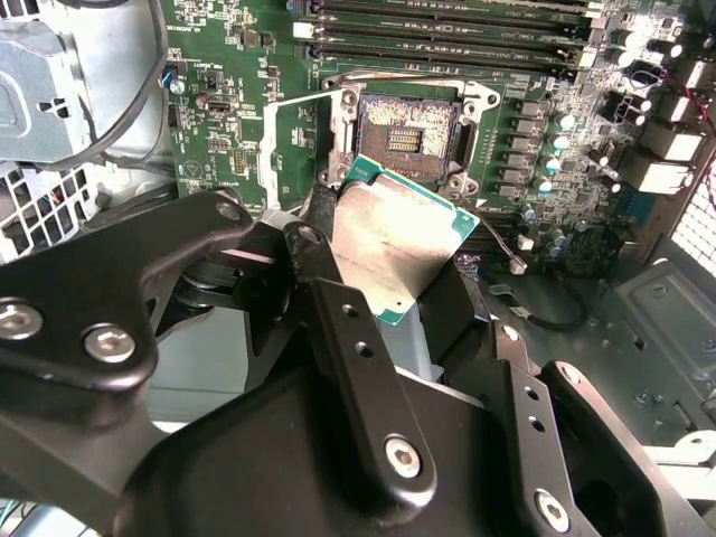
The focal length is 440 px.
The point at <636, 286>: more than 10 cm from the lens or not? yes
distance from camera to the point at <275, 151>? 27.7 cm
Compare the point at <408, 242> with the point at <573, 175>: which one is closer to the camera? the point at <408, 242>
